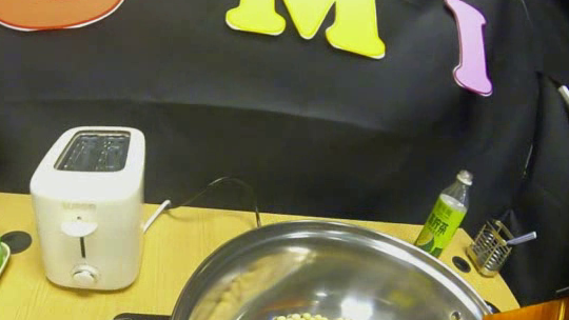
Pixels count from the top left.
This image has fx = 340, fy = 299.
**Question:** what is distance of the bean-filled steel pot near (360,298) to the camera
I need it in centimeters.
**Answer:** 26.5

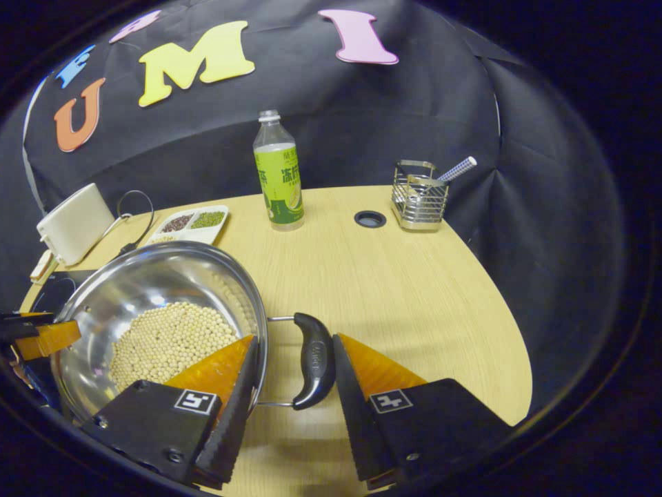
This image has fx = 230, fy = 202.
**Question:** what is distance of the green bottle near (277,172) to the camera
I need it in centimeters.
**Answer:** 29.4

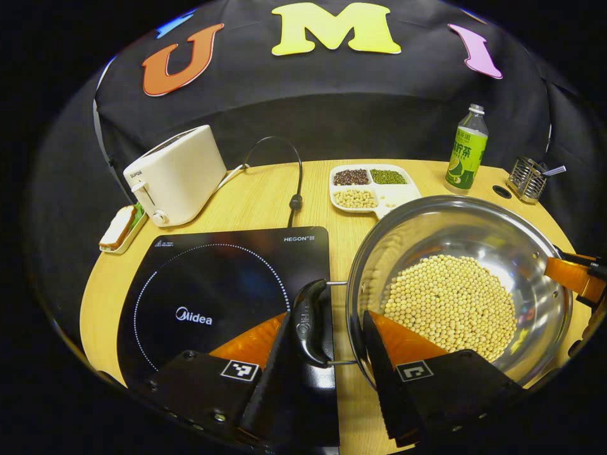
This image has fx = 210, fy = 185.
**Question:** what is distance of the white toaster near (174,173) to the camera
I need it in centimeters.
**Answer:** 27.2

